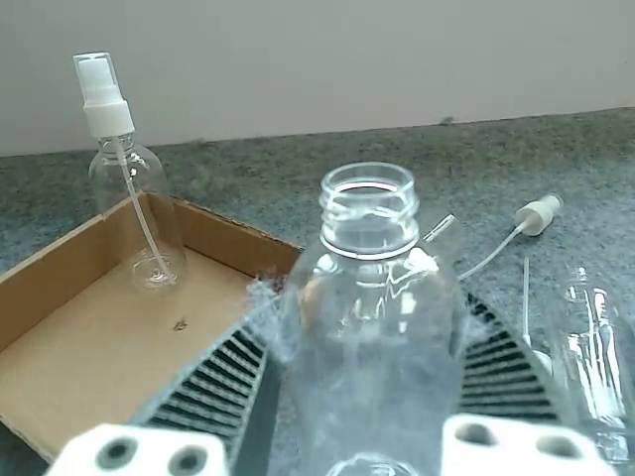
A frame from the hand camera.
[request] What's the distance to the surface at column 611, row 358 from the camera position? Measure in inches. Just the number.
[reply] 10.3
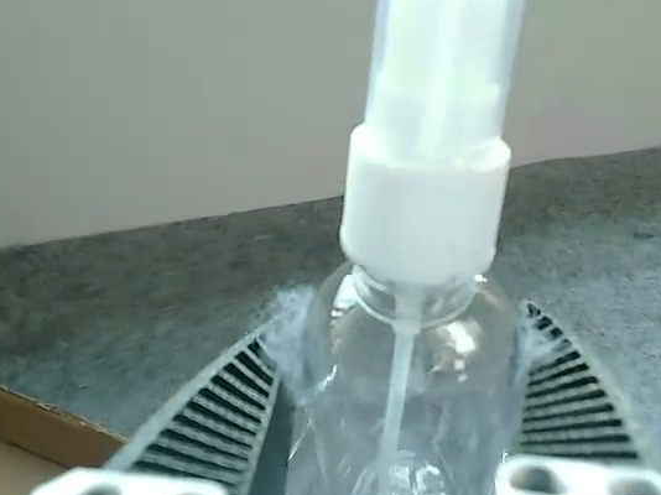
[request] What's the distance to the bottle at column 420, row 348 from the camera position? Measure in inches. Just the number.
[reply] 4.1
